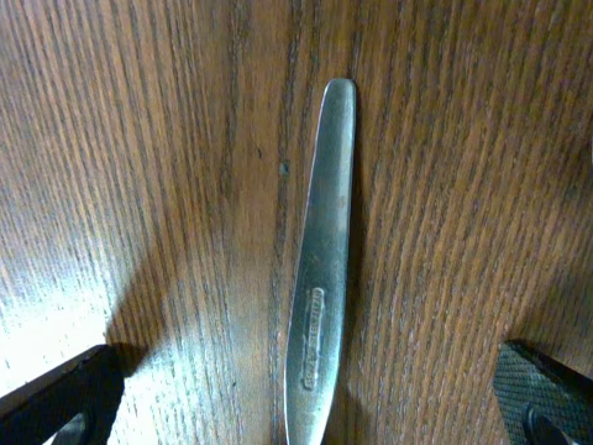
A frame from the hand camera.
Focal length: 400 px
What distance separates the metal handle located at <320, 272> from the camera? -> about 8.1 cm
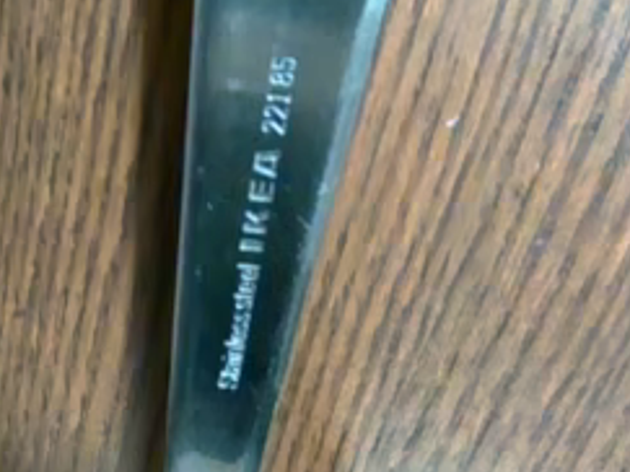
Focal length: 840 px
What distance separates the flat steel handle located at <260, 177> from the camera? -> about 7.3 cm
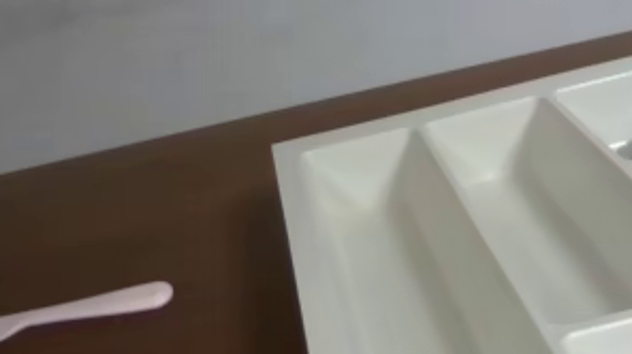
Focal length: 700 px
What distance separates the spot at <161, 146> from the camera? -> about 60.4 cm
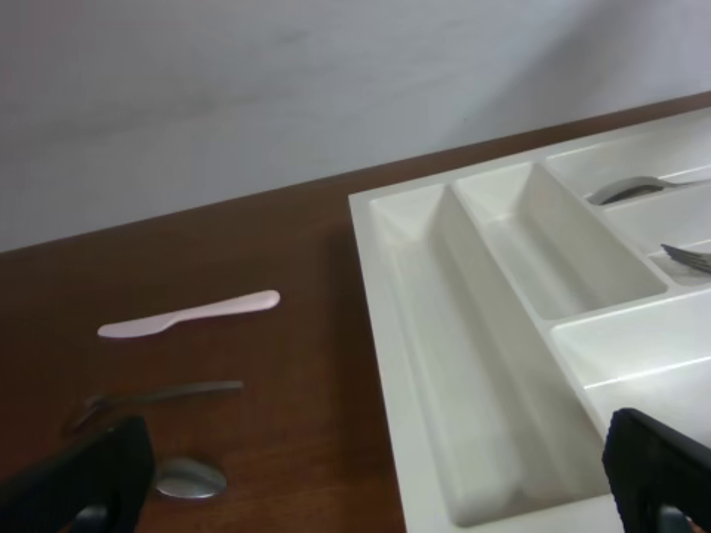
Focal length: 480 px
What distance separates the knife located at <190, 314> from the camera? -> about 43.4 cm
